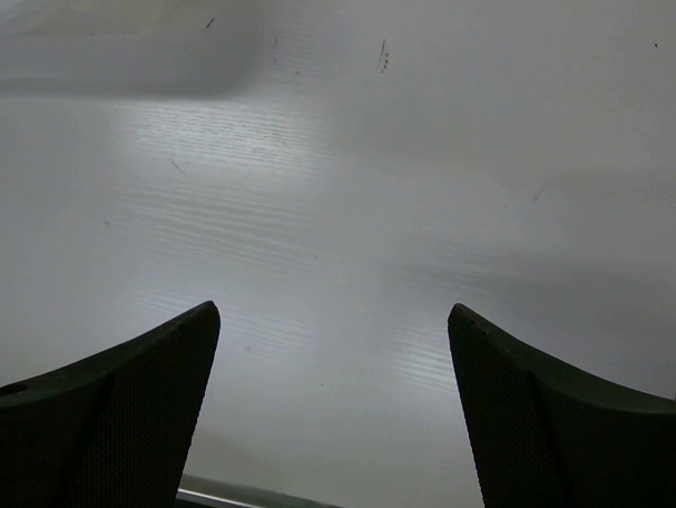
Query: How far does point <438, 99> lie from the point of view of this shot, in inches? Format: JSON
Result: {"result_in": 10.9}
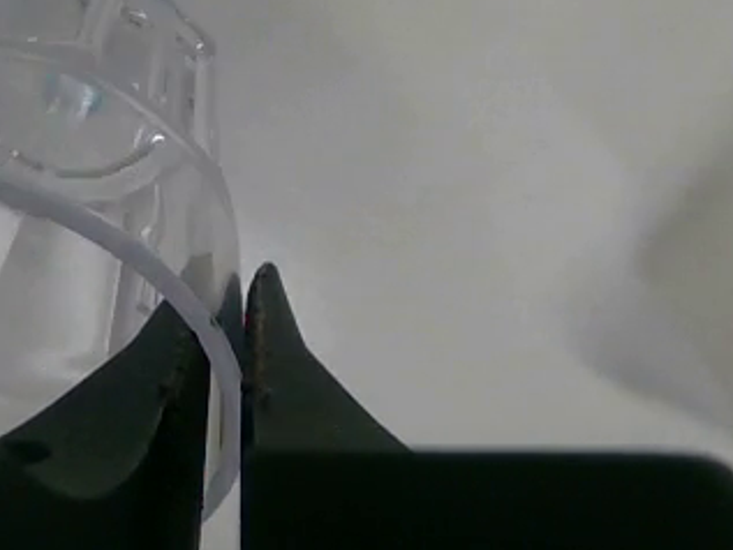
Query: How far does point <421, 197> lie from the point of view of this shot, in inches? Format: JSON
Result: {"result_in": 11.8}
